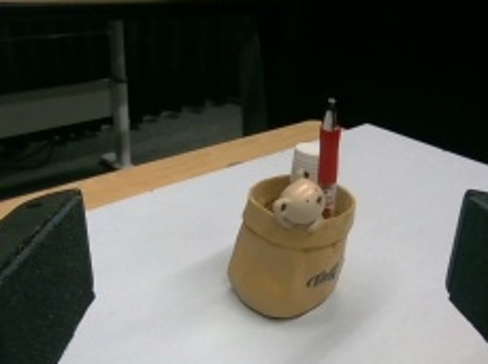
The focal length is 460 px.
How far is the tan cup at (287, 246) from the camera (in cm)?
31.7
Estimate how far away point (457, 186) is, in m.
0.543
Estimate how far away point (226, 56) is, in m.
2.830
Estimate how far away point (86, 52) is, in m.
2.129
